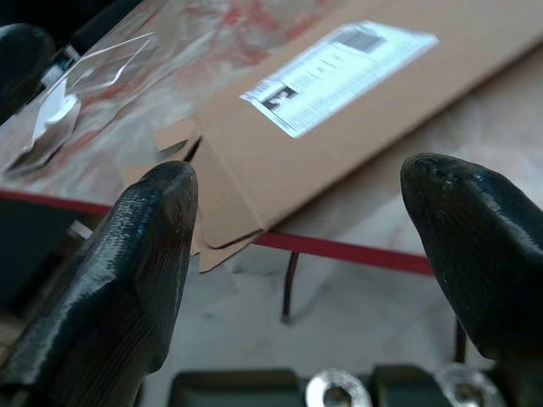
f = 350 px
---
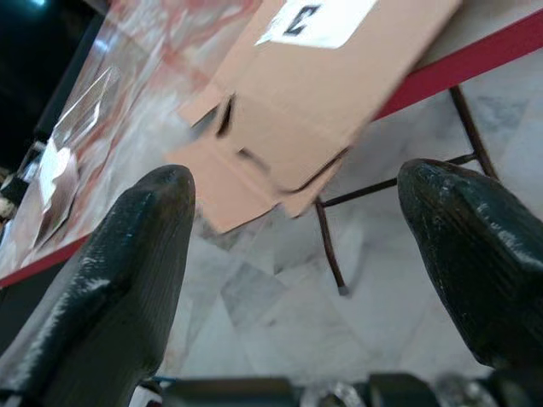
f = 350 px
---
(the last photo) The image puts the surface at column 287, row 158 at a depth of sixteen centimetres.
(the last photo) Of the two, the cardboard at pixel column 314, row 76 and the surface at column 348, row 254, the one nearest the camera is the cardboard at pixel column 314, row 76.
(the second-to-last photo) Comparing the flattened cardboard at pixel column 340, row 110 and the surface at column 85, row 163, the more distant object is the surface at column 85, row 163.
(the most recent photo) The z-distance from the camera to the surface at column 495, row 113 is eighty-seven centimetres.
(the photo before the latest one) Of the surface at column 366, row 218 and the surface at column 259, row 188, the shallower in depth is the surface at column 366, row 218.
